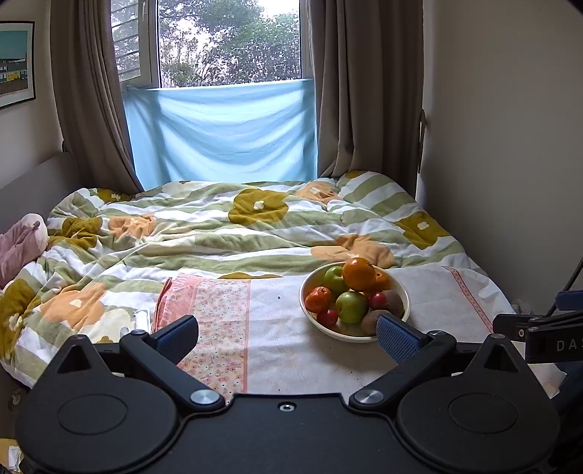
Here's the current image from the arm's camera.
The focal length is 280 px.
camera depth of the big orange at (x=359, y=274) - 1.4 feet.
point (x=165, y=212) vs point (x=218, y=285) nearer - Point (x=218, y=285).
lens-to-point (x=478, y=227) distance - 3.4 feet.
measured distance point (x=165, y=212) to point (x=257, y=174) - 2.2 feet.
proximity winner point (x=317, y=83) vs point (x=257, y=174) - Point (x=317, y=83).
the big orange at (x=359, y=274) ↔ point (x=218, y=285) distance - 0.9 feet.
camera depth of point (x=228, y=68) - 4.5 feet.
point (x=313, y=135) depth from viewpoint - 5.2 feet.
